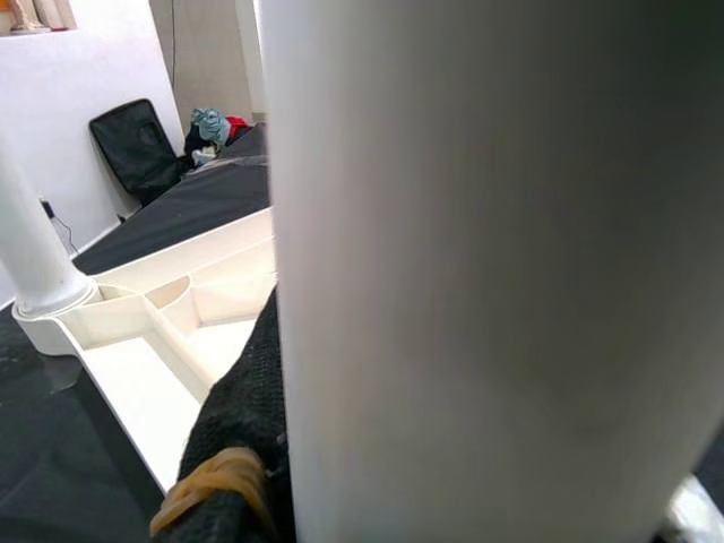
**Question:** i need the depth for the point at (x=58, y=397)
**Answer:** ~28.6 centimetres

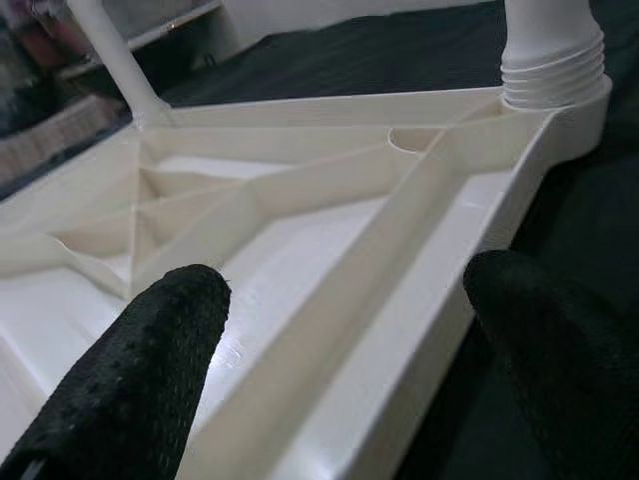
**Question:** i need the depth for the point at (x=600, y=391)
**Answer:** ~6.1 centimetres

